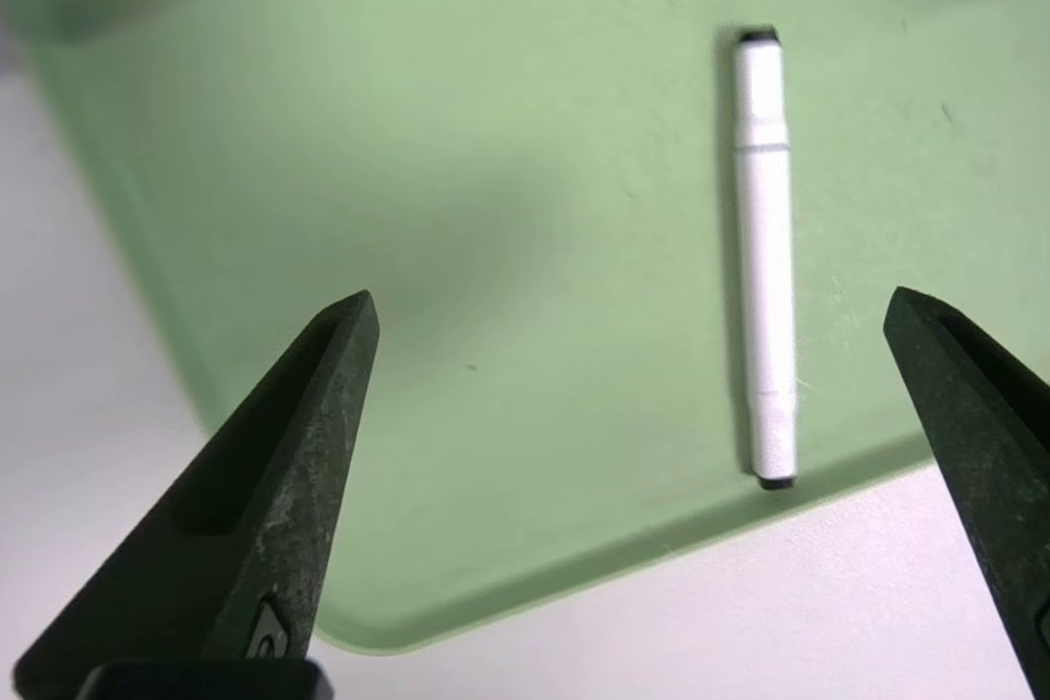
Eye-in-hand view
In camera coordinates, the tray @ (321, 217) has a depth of 231mm.
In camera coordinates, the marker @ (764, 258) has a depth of 227mm.
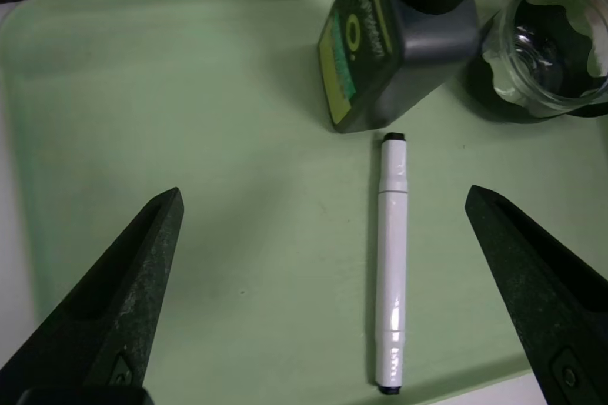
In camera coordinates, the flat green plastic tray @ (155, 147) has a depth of 218mm.
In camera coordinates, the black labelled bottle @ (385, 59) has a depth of 153mm.
